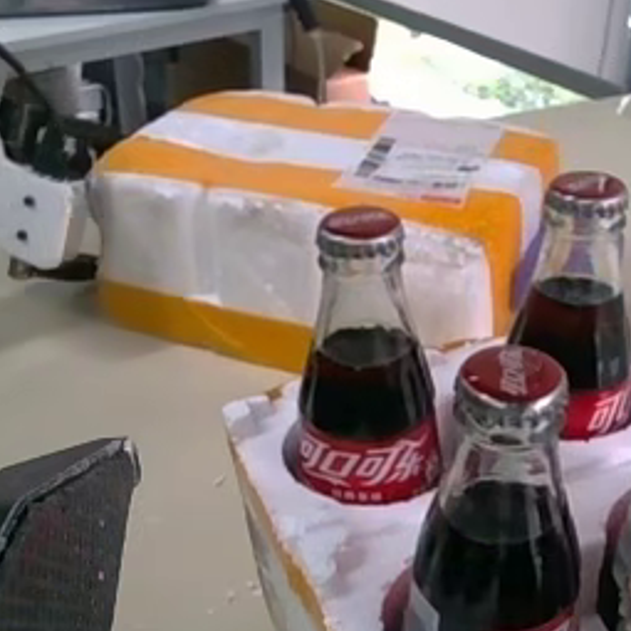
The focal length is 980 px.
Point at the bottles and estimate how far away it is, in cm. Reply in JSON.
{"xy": [493, 538], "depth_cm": 25.6}
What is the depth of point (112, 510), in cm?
9.4
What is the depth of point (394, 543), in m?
0.319
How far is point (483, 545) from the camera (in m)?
0.258
